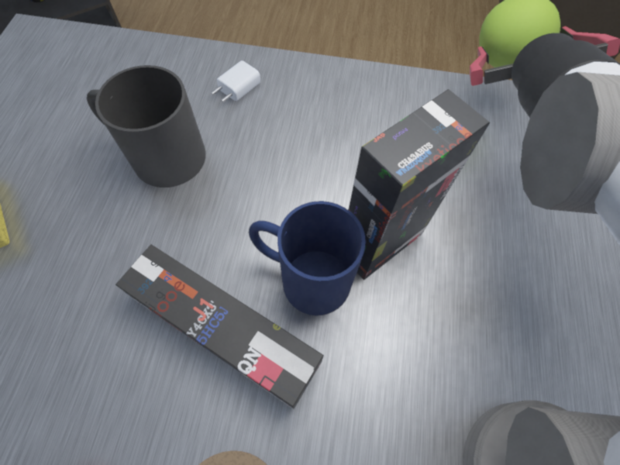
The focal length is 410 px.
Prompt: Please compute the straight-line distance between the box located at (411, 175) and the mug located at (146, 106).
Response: about 35 centimetres

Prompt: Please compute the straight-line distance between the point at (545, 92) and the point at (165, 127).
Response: about 33 centimetres

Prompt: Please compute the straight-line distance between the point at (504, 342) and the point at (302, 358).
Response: about 21 centimetres

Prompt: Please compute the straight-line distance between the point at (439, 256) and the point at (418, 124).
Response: about 20 centimetres

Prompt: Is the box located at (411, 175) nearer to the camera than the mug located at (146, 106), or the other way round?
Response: the box

